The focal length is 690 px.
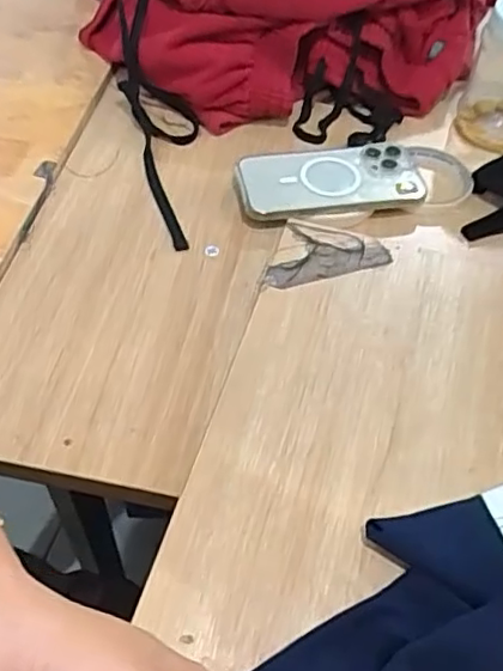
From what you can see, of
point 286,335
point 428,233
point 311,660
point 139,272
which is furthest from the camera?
point 428,233

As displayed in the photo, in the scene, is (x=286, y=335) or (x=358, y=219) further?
(x=358, y=219)

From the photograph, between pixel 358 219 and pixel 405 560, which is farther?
pixel 358 219

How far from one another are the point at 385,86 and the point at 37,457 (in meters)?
0.521

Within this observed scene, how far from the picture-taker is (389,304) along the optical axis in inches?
19.81

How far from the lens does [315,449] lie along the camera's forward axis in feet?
1.400

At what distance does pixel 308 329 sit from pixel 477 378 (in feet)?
0.382

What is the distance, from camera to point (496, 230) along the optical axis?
0.619 metres

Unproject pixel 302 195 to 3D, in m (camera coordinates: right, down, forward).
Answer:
(0.044, -0.124, 0.608)

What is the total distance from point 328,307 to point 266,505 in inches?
6.29

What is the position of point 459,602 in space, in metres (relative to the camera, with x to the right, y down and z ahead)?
(0.106, 0.137, 0.361)

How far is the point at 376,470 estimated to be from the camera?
422mm

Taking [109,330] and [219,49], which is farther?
[219,49]

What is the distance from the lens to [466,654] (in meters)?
0.335

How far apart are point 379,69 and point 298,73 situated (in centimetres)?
8.5

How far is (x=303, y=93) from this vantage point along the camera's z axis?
717mm

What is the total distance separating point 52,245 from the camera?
58.5 centimetres

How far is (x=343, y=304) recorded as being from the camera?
50.1 cm

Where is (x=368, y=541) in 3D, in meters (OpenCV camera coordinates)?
(0.066, 0.116, 0.394)

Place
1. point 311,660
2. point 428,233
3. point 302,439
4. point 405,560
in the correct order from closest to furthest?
point 311,660 < point 405,560 < point 302,439 < point 428,233

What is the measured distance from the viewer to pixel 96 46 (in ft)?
2.459

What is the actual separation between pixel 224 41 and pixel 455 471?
45.9 cm

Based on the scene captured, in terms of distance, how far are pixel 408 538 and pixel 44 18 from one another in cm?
72.6
